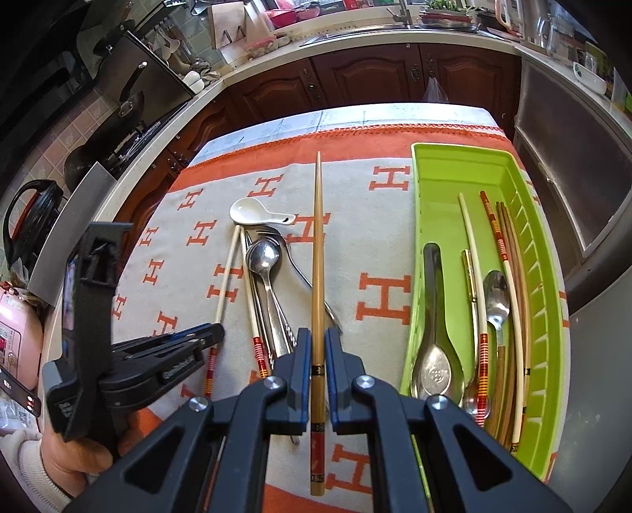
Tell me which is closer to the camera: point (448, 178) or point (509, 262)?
point (509, 262)

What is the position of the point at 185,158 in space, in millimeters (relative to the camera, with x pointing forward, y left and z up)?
(602, 404, 349)

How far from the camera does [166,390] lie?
0.105 metres

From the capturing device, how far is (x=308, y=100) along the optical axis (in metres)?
0.729

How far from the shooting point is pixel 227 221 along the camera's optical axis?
31.6cm

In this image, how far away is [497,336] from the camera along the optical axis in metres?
0.143

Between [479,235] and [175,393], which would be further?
[175,393]

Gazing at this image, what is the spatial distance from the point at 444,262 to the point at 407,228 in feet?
0.172

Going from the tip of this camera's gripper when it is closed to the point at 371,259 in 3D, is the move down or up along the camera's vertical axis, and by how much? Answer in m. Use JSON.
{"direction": "up", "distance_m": 0.047}

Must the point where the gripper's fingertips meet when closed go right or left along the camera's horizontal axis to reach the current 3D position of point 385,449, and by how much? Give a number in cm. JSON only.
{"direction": "right", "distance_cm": 1.6}

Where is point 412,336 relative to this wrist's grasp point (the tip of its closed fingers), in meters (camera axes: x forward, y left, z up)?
(0.003, -0.056, -0.002)

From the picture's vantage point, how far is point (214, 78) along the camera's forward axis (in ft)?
2.345

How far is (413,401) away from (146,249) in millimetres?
468

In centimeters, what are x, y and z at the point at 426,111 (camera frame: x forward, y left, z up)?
(32.3, -19.2, 28.1)

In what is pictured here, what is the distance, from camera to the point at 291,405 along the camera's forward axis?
0.072 meters

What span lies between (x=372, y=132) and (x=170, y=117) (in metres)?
0.735

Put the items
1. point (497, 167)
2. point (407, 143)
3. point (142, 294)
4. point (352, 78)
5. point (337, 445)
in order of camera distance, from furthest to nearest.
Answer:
point (352, 78) → point (142, 294) → point (407, 143) → point (497, 167) → point (337, 445)

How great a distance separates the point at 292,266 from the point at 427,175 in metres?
0.182

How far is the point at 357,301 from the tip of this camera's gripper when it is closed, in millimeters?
84

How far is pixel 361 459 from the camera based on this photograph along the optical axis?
5.51 inches

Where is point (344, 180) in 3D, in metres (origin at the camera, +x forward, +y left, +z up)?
(0.282, -0.034, 0.112)

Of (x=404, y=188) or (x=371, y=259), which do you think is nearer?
(x=371, y=259)

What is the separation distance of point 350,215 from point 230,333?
0.176 m

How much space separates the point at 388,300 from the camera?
0.196 meters

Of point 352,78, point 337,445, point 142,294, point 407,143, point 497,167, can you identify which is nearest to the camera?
point 337,445

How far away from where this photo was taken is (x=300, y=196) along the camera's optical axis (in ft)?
0.957

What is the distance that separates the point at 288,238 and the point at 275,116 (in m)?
0.814
